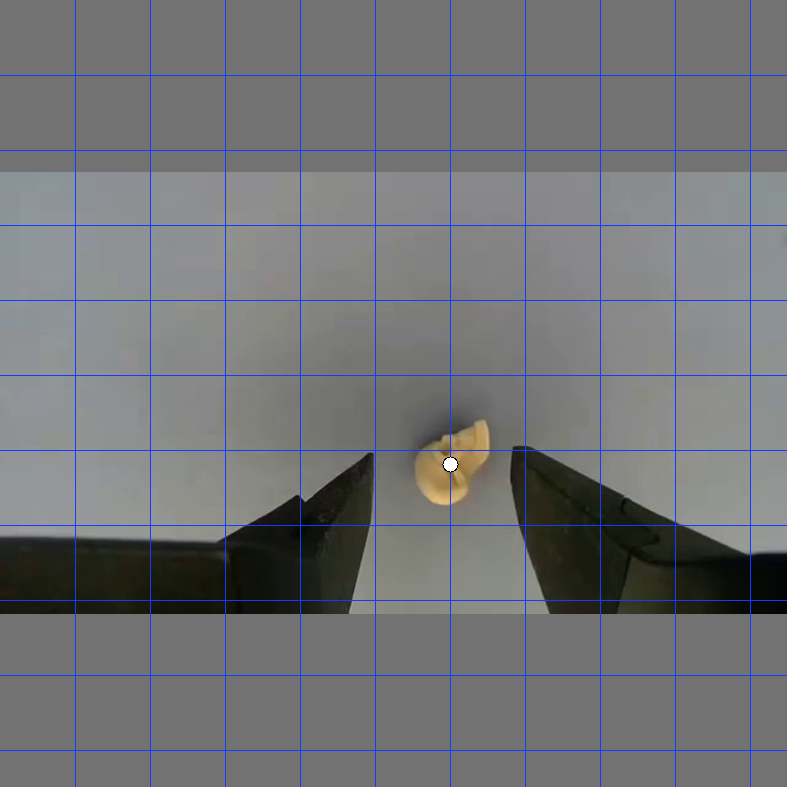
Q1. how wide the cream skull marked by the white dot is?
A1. About 2.1 centimetres

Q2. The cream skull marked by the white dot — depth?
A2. About 10.3 centimetres

